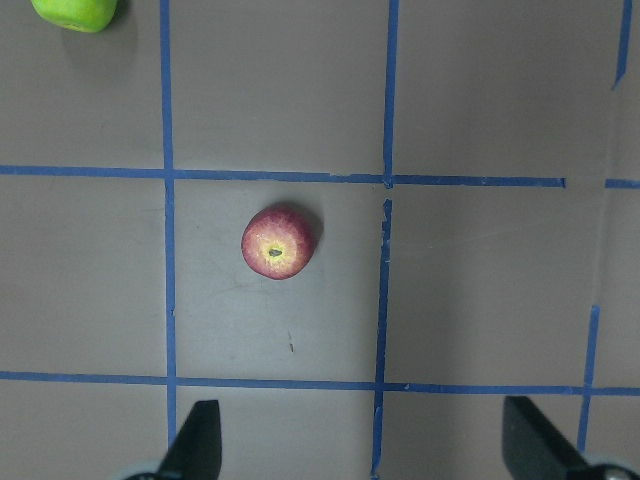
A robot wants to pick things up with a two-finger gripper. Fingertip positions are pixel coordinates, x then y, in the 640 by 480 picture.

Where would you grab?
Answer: [[245, 213], [313, 267]]

